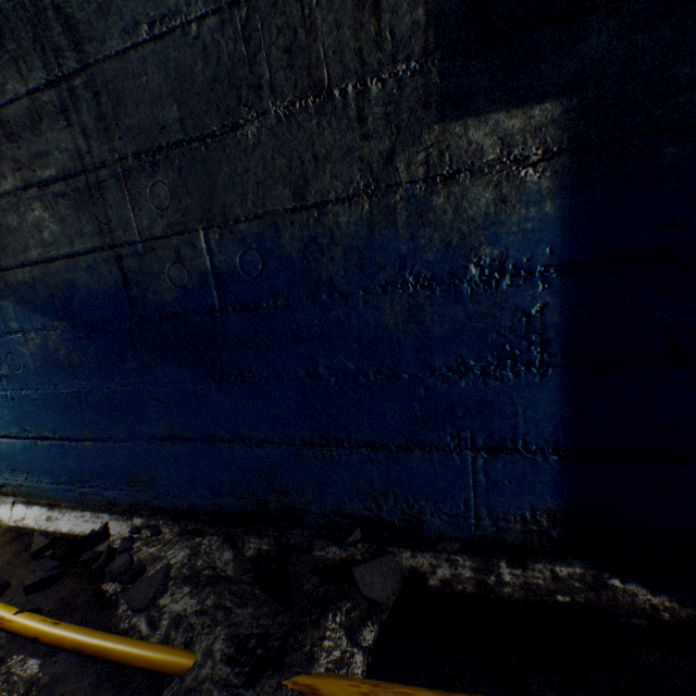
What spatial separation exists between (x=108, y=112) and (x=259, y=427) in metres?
1.46

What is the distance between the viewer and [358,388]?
1.42 meters

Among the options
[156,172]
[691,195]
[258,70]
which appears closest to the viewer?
[691,195]

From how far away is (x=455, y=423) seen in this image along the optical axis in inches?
52.6

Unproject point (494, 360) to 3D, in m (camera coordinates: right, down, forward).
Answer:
(0.52, 0.04, 1.24)

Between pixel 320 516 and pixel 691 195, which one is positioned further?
pixel 320 516

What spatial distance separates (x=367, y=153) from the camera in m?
1.18

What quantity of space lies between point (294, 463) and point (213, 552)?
62 cm

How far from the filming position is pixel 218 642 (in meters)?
1.27

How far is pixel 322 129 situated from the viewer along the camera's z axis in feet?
3.95

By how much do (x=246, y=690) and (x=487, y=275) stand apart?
1591mm

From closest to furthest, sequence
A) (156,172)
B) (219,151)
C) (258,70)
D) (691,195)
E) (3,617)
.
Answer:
(691,195) → (258,70) → (219,151) → (156,172) → (3,617)

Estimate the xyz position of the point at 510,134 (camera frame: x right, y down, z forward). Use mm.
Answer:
(492, -647, 1054)

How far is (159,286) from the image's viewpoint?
5.16ft

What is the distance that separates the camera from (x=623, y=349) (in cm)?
111

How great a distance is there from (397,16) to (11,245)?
6.74 ft

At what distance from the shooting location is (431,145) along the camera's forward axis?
1.12m

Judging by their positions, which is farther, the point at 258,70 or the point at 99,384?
the point at 99,384

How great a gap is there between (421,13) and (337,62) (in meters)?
0.28

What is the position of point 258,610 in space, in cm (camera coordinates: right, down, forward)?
(-36, 106, 140)

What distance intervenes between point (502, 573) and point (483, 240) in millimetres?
1286

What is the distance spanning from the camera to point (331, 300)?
1.35m

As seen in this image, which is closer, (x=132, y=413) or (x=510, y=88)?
(x=510, y=88)
